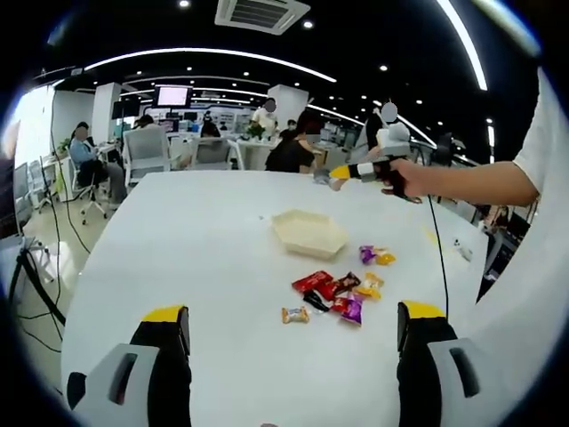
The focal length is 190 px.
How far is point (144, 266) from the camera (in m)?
0.286
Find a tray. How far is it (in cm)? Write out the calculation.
Location: (307, 233)
Edge pixels: (272, 224), (346, 242)
Size in pixels = sqrt((346 - 272)^2 + (242 - 224)^2) = 76 px
True size ≈ 20.1 cm
Depth = focal length * true size / size in pixels = 190 * 20.1 / 76 = 50.3 cm
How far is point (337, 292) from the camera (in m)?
0.328
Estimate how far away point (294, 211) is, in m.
0.577
